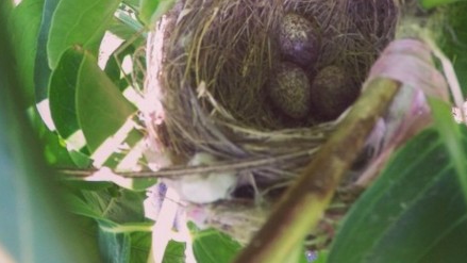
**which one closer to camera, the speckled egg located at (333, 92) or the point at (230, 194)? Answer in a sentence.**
Between the speckled egg located at (333, 92) and the point at (230, 194), the one more in the foreground is the point at (230, 194).

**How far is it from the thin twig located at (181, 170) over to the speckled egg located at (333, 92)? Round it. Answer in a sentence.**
The 3D distance between the thin twig located at (181, 170) and the speckled egg located at (333, 92) comes to 10 centimeters.

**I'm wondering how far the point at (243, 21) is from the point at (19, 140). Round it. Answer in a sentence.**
The real-world distance between the point at (19, 140) and the point at (243, 21) is approximately 20 centimeters.

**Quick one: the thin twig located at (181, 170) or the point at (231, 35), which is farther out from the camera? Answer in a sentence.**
Seen from the camera, of the point at (231, 35) and the thin twig located at (181, 170) the further one is the point at (231, 35).

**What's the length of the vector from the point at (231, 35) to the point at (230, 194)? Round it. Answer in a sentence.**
Between the point at (231, 35) and the point at (230, 194), the distance is 9 centimeters.

